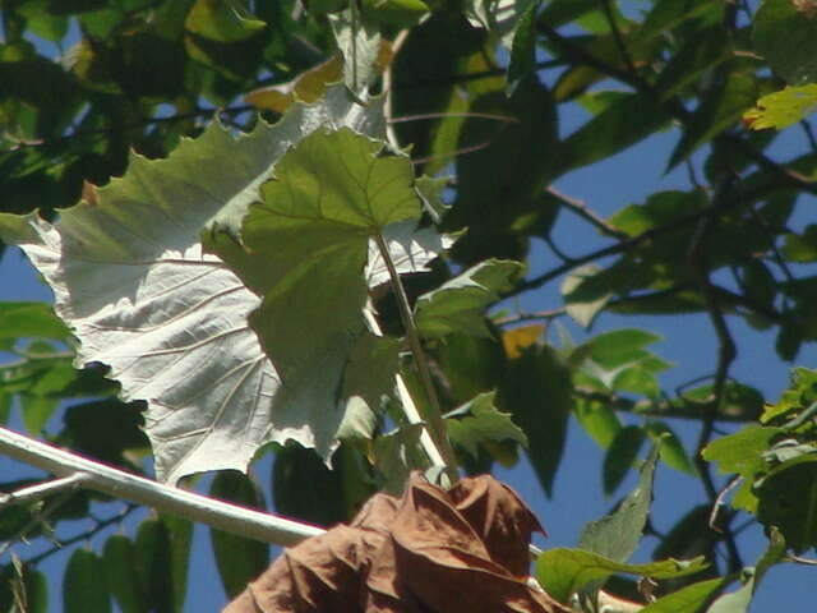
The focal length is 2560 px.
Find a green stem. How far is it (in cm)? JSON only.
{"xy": [420, 363], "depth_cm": 73.9}
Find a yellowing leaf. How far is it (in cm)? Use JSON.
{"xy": [310, 83], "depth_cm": 97.4}
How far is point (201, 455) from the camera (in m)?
0.760
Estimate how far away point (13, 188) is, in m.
1.179
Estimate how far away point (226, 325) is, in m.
0.779
